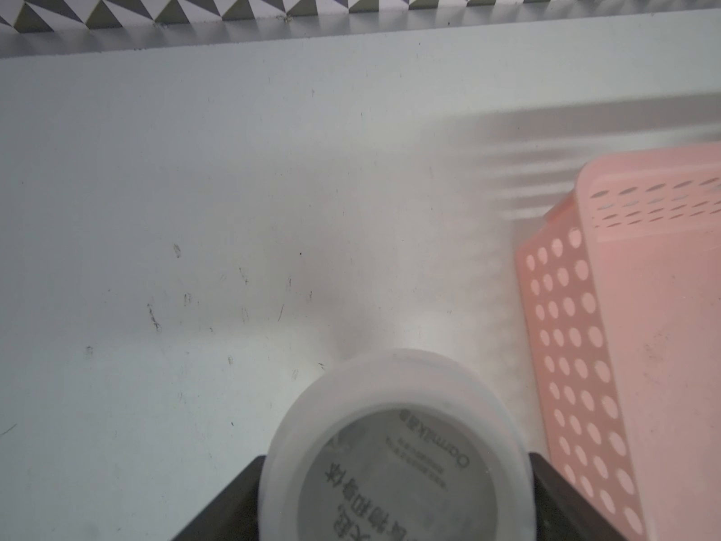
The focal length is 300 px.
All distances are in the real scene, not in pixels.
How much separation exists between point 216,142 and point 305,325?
141 mm

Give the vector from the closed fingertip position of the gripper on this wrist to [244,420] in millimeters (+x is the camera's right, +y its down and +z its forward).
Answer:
(-78, 33, 98)

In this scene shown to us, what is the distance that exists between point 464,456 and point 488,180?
0.193 meters

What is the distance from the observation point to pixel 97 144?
23.2cm

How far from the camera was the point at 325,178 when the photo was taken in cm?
22.4

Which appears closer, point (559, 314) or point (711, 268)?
point (559, 314)

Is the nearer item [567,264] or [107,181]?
[567,264]

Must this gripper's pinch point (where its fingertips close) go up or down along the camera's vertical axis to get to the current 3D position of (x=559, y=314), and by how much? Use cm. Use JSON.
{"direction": "up", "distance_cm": 3.2}

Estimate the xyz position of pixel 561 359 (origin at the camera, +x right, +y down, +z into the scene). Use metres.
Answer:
(0.115, 0.047, 0.164)

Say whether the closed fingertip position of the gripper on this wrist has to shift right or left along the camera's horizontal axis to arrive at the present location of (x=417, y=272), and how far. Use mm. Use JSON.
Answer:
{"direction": "right", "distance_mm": 35}

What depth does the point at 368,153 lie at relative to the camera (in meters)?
0.228

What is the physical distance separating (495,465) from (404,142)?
20.7 centimetres

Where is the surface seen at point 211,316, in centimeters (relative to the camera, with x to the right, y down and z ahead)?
(-9.6, 2.9, 20.4)

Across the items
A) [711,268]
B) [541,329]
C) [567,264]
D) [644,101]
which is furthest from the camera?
[644,101]

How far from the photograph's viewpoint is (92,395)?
0.195 metres

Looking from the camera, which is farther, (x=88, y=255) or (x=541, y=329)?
(x=88, y=255)

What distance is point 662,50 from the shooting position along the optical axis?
24.8 cm

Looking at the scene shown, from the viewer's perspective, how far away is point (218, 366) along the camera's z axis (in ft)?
0.647

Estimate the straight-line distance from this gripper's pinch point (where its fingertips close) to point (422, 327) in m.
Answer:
0.115

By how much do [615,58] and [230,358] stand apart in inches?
14.55

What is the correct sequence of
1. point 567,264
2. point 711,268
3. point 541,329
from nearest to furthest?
point 567,264 → point 541,329 → point 711,268

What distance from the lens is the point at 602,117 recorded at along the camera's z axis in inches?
9.20

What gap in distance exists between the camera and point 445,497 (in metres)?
0.079

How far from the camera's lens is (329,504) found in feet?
0.264

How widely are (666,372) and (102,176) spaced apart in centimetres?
40.9

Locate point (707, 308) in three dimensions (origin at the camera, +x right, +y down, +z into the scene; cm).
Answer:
(24.9, 2.5, 19.9)
